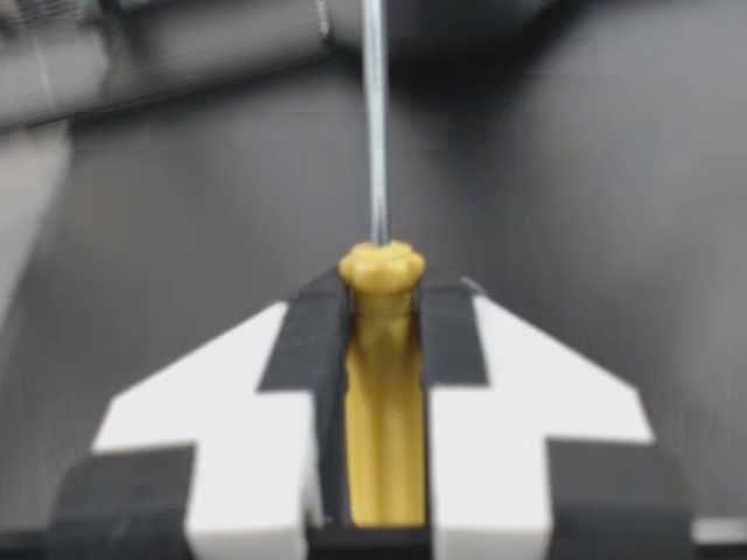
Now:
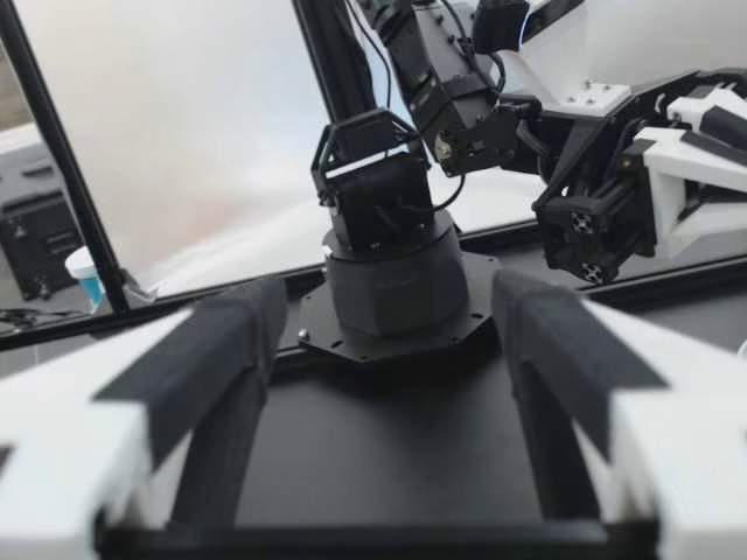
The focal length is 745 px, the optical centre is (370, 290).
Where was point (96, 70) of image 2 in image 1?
out of view
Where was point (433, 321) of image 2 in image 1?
[486, 18]
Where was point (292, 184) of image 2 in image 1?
out of view
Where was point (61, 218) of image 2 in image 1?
out of view
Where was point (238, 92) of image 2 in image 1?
out of view
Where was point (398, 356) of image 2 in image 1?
[443, 62]
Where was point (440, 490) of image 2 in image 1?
[498, 217]
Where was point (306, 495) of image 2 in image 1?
[340, 225]
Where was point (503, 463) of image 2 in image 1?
[573, 185]
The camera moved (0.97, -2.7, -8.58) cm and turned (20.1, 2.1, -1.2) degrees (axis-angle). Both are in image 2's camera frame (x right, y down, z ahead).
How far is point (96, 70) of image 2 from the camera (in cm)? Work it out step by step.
Same point in image 1: out of view, so can't triangulate
Depth ≈ 77.5 cm
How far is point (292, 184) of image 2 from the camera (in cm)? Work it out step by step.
Same point in image 1: out of view, so can't triangulate
Depth ≈ 89.3 cm
